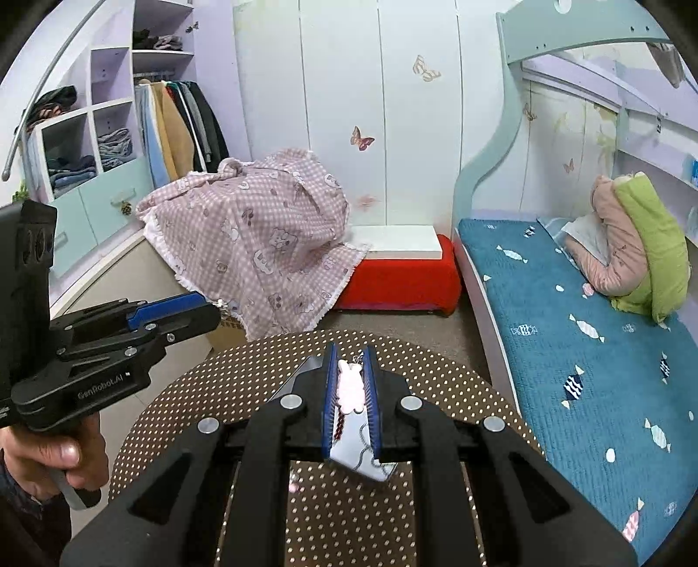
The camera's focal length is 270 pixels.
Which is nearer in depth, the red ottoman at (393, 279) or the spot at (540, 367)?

the spot at (540, 367)

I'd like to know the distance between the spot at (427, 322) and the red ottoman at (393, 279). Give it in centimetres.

31.7cm

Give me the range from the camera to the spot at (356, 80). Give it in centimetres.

103.8cm

